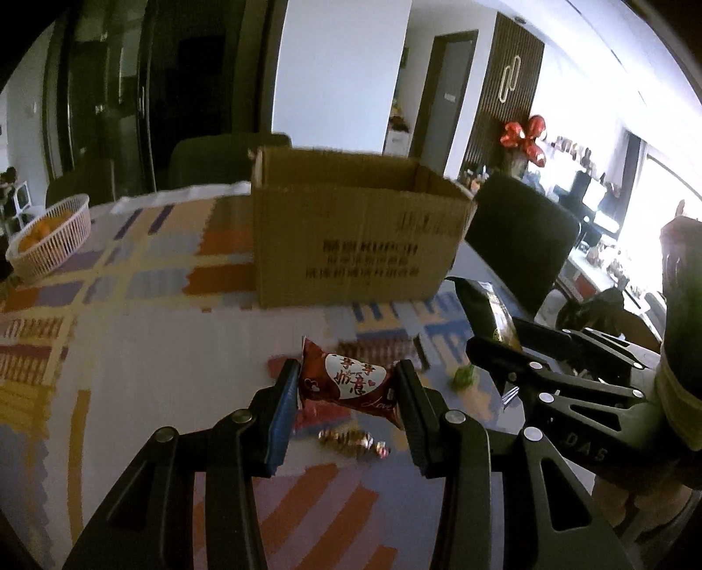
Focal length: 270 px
[request] please estimate depth for the surface at column 291, row 410
In cm, please. Leave out the unit.
[reply] 9.2
[request] Please tell me the depth of the surface at column 279, row 275 as seen from the camera. In cm, please. Leave out the unit.
[reply] 27.4
[request] Range to the surface at column 290, row 456, in cm? Leave out the unit.
[reply] 19.2
